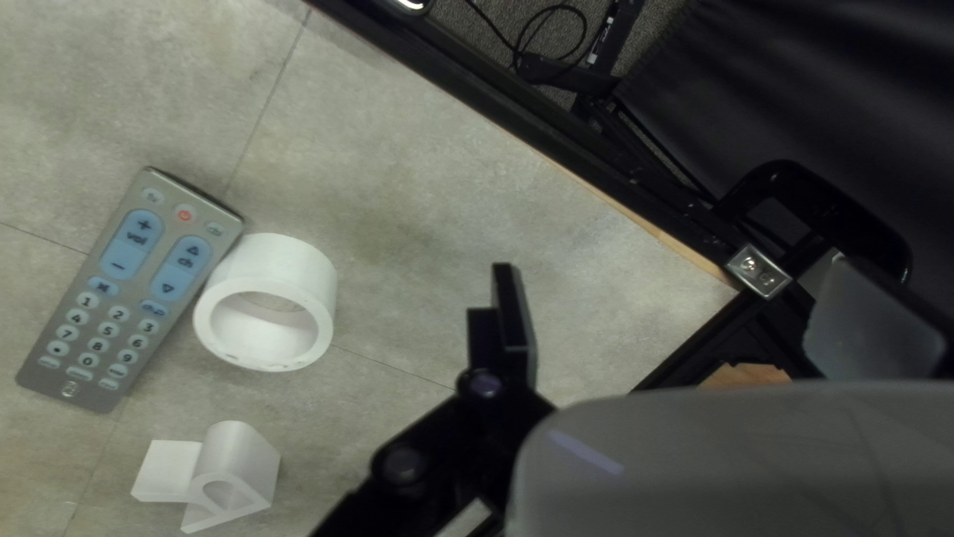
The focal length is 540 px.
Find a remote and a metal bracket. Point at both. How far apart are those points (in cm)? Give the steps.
Remote: pixel (170, 233), depth ≈ 24.8 cm
Metal bracket: pixel (756, 271), depth ≈ 32.1 cm
Gap across the image ≈ 31.1 cm
Depth gap = 32.1 - 24.8 = 7.3 cm
Straight-line distance = √(gap across the image² + depth gap²) = √(31.1² + 7.3²) = 31.9 cm
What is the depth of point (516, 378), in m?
0.109
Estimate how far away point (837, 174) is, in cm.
65.6
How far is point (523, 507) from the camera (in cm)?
7.0
